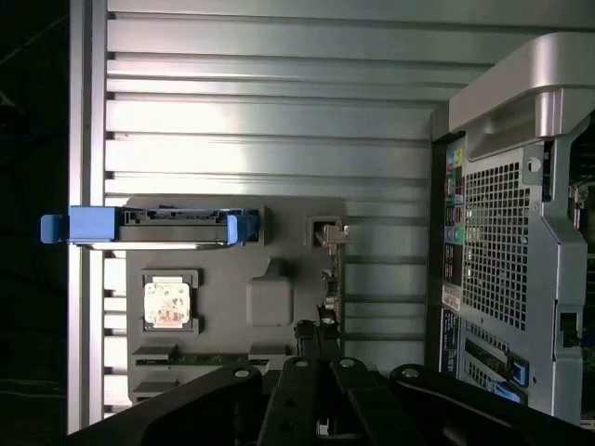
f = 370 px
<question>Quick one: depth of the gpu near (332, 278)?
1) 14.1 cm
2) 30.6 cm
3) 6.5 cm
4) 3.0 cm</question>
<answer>2)</answer>
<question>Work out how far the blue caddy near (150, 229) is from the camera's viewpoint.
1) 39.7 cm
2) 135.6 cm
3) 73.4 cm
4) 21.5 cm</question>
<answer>4)</answer>
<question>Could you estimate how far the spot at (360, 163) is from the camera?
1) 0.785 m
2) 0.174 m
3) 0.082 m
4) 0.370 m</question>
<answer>4)</answer>
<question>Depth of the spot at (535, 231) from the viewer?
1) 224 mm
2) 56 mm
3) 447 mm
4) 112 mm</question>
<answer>1)</answer>
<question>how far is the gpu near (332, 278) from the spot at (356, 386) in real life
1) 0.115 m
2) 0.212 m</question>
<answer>2)</answer>
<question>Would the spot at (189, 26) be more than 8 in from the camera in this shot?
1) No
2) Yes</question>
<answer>2)</answer>
